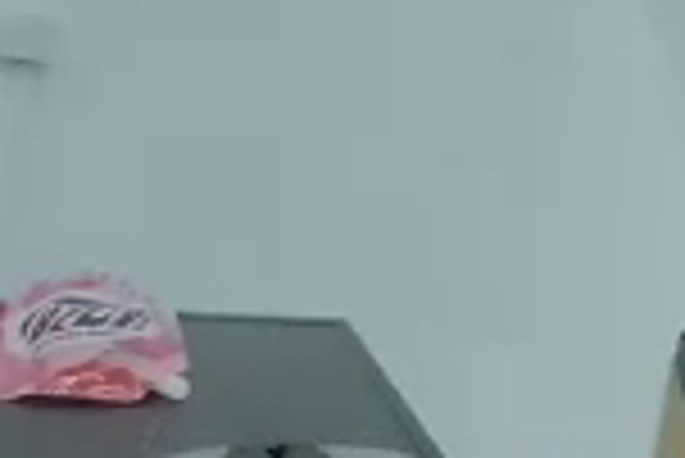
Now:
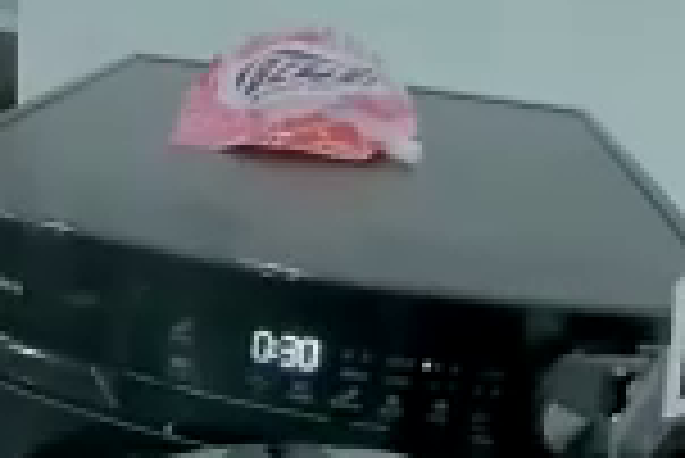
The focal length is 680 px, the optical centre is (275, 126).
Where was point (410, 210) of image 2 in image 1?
[176, 446]
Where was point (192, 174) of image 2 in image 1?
out of view
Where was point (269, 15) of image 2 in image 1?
[50, 260]
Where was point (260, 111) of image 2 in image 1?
[44, 359]
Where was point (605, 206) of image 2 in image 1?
[349, 419]
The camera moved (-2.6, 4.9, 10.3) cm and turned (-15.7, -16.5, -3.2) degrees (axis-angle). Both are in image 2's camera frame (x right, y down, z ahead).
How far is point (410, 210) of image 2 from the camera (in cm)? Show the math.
Same point in image 1: (176, 446)
Lens distortion: too large to triangulate
Depth by eye ≈ 47.7 cm
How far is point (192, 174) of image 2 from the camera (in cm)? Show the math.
Same point in image 1: out of view, so can't triangulate
Depth by eye ≈ 51.6 cm
